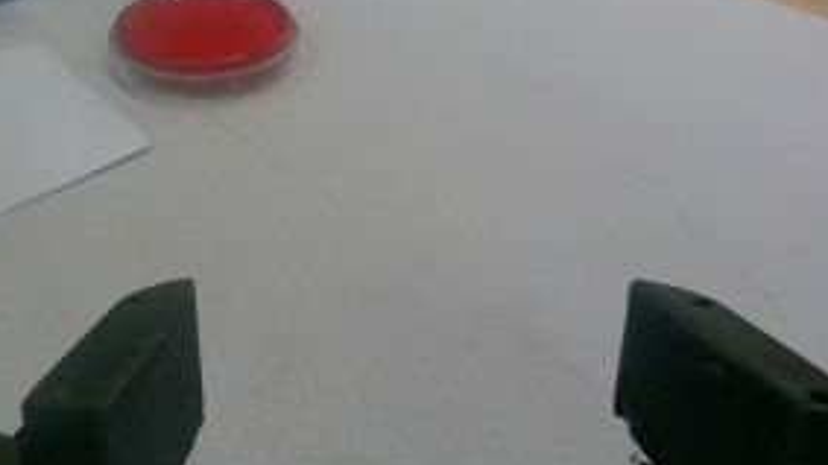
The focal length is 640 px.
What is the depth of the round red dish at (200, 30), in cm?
26.7
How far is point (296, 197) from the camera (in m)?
0.219
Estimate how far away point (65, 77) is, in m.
0.267
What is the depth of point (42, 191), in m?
0.216
